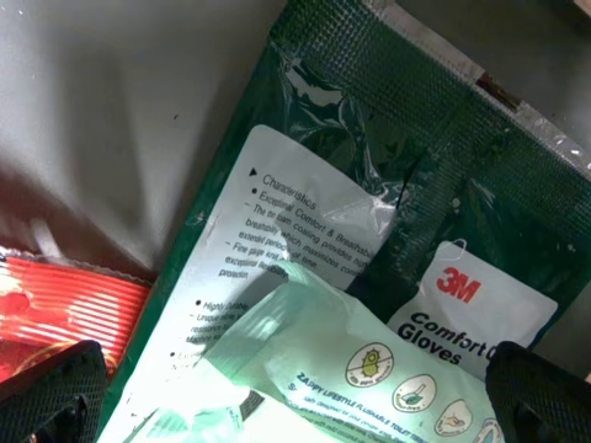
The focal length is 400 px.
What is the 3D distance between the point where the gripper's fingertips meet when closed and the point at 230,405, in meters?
0.018

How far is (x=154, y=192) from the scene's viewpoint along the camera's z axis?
114mm

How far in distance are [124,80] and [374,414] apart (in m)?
0.108

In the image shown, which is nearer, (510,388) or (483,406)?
(510,388)

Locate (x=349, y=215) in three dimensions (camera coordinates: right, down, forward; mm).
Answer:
(15, -1, 109)

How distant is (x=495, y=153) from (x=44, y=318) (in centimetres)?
13.5

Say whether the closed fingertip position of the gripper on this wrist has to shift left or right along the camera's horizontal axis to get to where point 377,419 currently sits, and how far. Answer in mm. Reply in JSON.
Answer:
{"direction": "right", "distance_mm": 23}

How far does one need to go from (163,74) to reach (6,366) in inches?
3.40

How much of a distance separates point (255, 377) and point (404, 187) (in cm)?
6.4

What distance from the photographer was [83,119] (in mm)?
105

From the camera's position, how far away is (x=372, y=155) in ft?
0.355

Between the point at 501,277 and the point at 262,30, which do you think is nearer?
the point at 262,30

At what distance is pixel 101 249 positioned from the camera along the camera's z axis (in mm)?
115

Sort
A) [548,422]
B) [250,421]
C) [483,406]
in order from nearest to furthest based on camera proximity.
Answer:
1. [548,422]
2. [250,421]
3. [483,406]

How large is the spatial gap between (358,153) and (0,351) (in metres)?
0.107

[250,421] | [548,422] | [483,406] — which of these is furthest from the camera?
[483,406]

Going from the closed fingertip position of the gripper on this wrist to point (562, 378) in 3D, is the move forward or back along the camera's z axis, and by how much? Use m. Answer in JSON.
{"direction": "back", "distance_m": 0.022}

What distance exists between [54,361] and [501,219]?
0.124m

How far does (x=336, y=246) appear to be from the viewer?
10.9cm

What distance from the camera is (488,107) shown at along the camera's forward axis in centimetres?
11.4

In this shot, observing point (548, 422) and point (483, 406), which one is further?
point (483, 406)

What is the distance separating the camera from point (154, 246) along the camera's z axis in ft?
0.388

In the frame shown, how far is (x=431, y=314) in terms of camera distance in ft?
0.406

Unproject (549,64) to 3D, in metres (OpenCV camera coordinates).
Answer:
(0.072, -0.045, 0.113)

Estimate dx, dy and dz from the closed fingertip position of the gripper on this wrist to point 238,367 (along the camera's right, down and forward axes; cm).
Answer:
(-1.2, 0.2, 0.2)

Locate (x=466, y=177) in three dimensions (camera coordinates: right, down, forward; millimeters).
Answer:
(50, -13, 117)

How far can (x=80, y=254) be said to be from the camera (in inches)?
4.51
